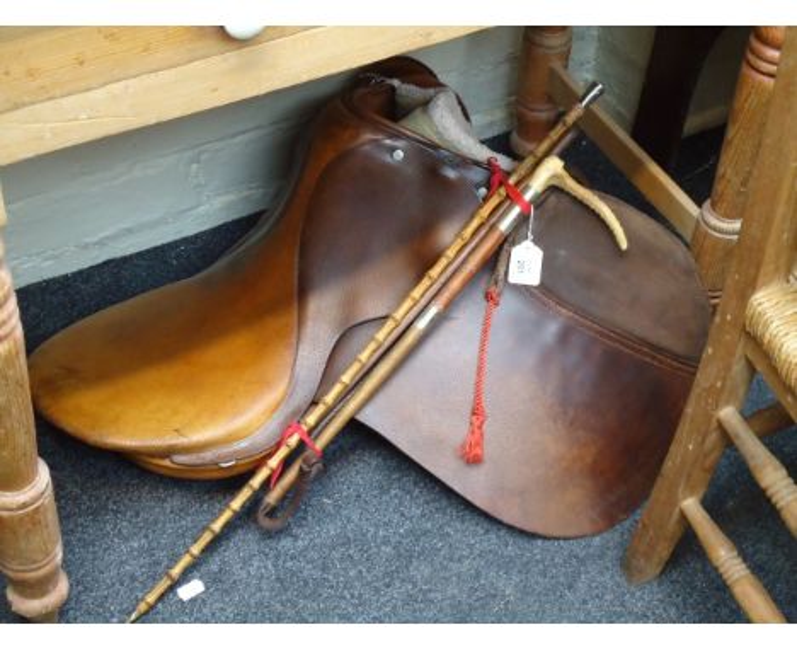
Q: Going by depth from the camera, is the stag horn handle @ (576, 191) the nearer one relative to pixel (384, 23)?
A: no
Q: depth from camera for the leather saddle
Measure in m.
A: The estimated depth of the leather saddle from the camera is 2.12m.
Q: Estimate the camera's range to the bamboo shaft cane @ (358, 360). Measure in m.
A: The z-distance from the camera to the bamboo shaft cane @ (358, 360) is 2.06m.
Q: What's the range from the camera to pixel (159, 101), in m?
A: The camera is separated from pixel (159, 101) by 1.71m.
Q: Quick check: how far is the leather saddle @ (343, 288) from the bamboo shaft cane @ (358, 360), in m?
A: The leather saddle @ (343, 288) and the bamboo shaft cane @ (358, 360) sit about 0.10m from each other.
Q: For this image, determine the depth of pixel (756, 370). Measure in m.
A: The camera's distance to pixel (756, 370) comes out to 1.84m.
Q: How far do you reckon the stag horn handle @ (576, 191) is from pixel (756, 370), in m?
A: A string stretched from the stag horn handle @ (576, 191) to pixel (756, 370) would measure 0.35m.
